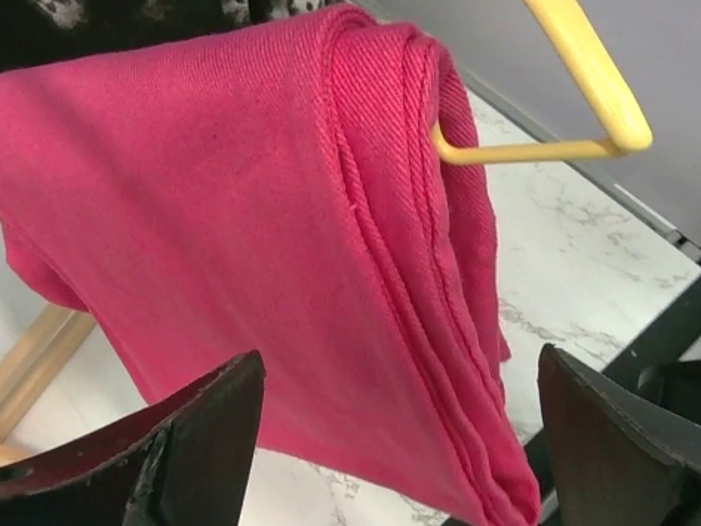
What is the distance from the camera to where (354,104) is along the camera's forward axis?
0.508 ft

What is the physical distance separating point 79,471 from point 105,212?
179 millimetres

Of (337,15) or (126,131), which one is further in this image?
(126,131)

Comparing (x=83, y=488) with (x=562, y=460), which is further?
(x=562, y=460)

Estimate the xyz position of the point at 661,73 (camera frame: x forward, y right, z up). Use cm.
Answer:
(54.4, 30.1, 18.5)

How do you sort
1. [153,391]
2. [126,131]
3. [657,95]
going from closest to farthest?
[126,131], [153,391], [657,95]

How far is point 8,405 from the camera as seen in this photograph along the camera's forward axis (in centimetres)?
43.6

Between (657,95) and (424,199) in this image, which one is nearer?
(424,199)

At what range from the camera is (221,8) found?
0.316 meters

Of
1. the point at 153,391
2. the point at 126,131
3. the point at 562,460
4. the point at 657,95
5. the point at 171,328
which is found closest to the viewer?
the point at 562,460

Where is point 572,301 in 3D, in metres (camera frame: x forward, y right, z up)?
(0.515, 0.204, -0.035)

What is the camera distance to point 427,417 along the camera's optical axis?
193mm

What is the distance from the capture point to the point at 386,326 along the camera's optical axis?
0.178 metres

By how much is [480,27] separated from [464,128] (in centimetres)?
57.9

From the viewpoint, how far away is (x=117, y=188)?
22.9 centimetres

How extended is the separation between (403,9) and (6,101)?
61.1 centimetres

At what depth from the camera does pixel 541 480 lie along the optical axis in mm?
424

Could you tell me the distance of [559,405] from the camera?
0.126m

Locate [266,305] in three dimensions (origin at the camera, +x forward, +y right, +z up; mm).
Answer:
(215, -30, -16)

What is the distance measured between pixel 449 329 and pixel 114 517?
4.63 inches

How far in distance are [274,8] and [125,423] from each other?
284mm

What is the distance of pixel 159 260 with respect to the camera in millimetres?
240

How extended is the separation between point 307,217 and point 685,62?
0.506 m
